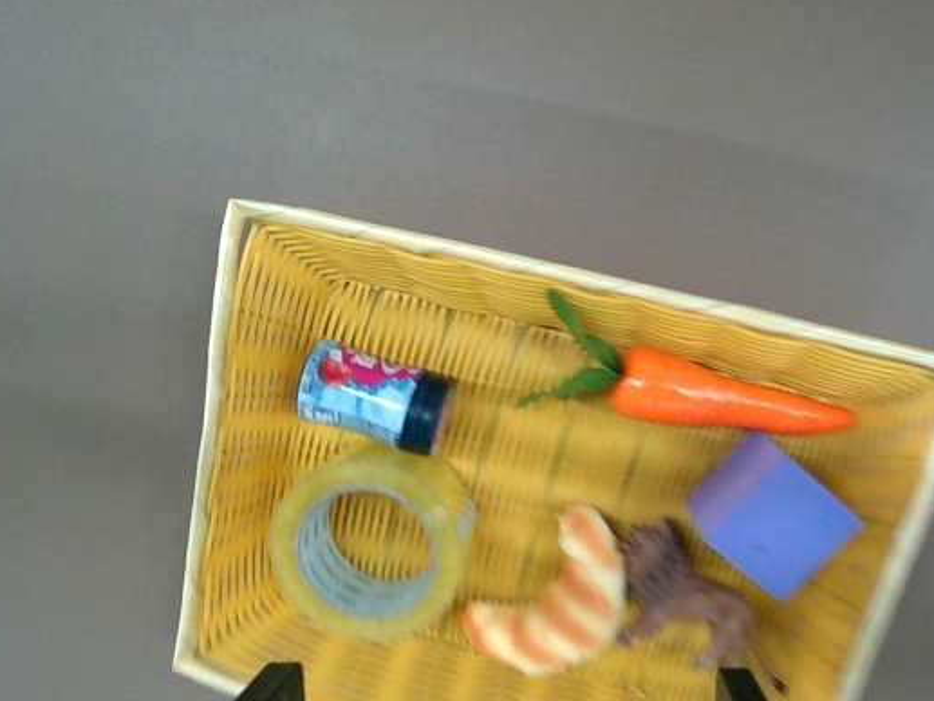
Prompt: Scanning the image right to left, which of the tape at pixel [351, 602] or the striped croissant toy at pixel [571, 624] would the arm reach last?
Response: the tape

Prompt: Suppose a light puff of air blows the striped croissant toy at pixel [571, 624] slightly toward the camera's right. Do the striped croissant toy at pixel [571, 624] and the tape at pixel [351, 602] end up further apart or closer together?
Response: further apart

